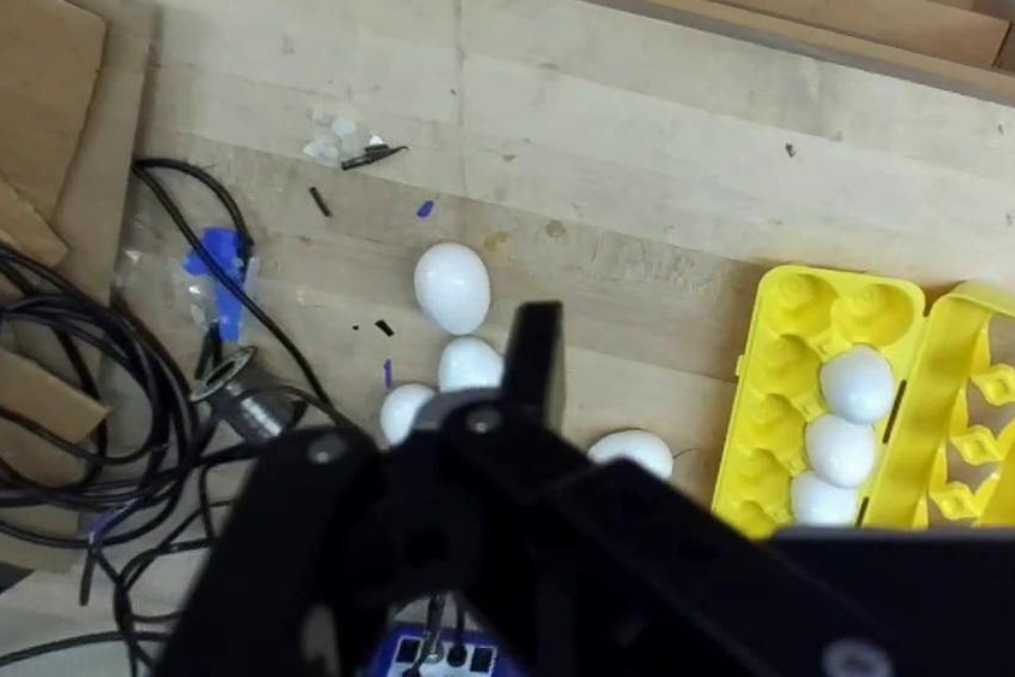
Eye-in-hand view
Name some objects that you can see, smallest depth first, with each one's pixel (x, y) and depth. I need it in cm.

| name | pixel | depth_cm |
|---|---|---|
| white egg | [452, 282] | 53.7 |
| white egg | [857, 384] | 54.0 |
| white egg | [842, 452] | 55.6 |
| blue tape piece | [222, 243] | 56.4 |
| white egg | [466, 361] | 57.1 |
| white egg | [814, 501] | 58.4 |
| metal cylindrical connector | [253, 402] | 58.7 |

